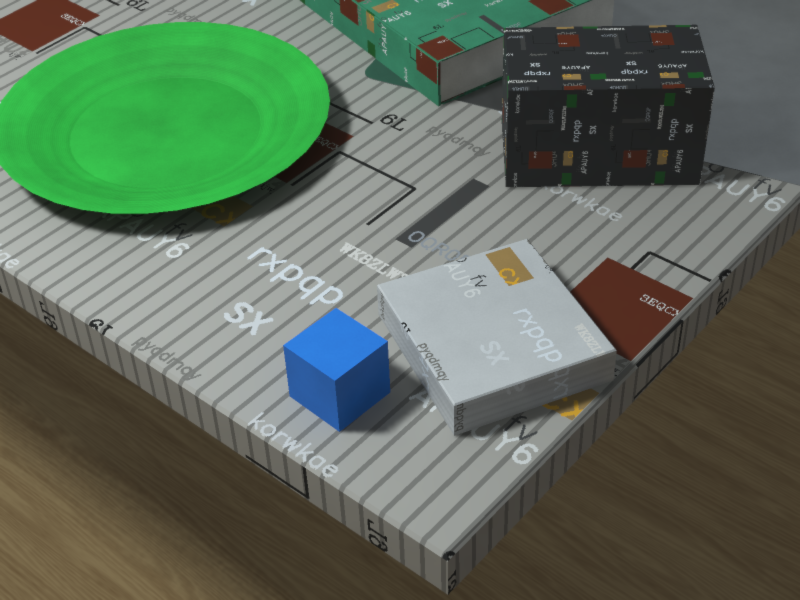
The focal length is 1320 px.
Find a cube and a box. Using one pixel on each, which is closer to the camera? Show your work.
Cube: pixel (337, 369), depth ≈ 63.8 cm
Box: pixel (605, 105), depth ≈ 75.7 cm
Depths: 63.8 < 75.7
Closer: cube
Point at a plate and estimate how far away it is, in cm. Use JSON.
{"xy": [161, 117], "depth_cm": 85.9}
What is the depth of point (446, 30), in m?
0.870
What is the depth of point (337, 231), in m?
0.773
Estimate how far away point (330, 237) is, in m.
0.770
